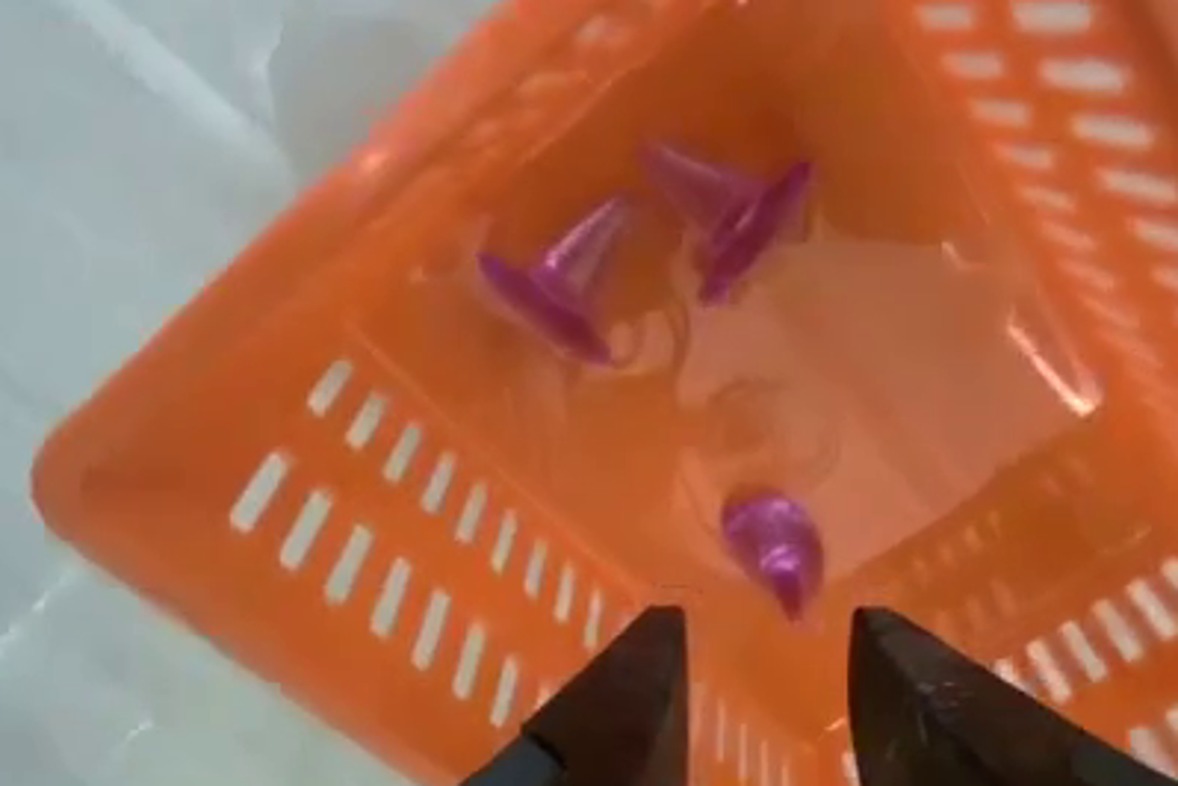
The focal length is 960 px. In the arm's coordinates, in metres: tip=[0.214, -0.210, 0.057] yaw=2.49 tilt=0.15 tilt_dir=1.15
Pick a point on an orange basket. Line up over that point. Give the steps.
Orange basket: at (1031, 370)
Where the gripper would land: (748, 443)
Offset right in the picture ≈ 0.047 m
Offset up in the picture ≈ 0.012 m
Picture right, in the arm's axes = (cos(yaw), sin(yaw)) = (cos(2.49), sin(2.49)) = (-0.795, 0.606)
Picture up, in the arm's axes = (-sin(yaw), cos(yaw)) = (-0.606, -0.795)
Move = offset right × picture right + offset up × picture up = 0.047 × (-0.795, 0.606) + 0.012 × (-0.606, -0.795) = (-0.045, 0.019) m
Target = tip + move = (0.214, -0.210) + (-0.045, 0.019) = (0.169, -0.191) m
Length of the move = √((-0.045)² + 0.019²) = 0.049 m
Already lined up (within 0.02 m)? 0.049 ≥ 0.02, so no
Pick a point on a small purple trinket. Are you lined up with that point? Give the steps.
Small purple trinket: at (775, 539)
Where the gripper would land: (748, 443)
Offset right in the picture ≈ 0.005 m
Offset up in the picture ≈ -0.019 m
Picture right, in the arm's axes = (cos(yaw), sin(yaw)) = (cos(2.49), sin(2.49)) = (-0.795, 0.606)
Picture up, in the arm's axes = (-sin(yaw), cos(yaw)) = (-0.606, -0.795)
Move = offset right × picture right + offset up × picture up = 0.005 × (-0.795, 0.606) + (-0.019) × (-0.606, -0.795) = (0.008, 0.018) m
Target = tip + move = (0.214, -0.210) + (0.008, 0.018) = (0.222, -0.192) m
Length of the move = √(0.008² + 0.018²) = 0.01970 m
Lined up (within 0.02 m)? 0.01970 < 0.02, so yes
